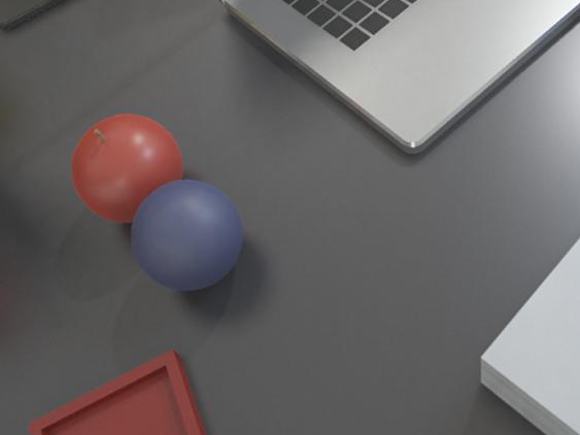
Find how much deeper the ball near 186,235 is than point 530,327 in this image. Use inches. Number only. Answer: 2.0
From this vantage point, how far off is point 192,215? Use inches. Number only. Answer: 14.2
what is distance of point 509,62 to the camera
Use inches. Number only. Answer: 16.5
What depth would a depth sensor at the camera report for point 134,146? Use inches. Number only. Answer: 15.6
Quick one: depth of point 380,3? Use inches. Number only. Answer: 18.5
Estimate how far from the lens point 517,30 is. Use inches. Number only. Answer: 16.9
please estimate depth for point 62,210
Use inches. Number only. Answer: 18.4
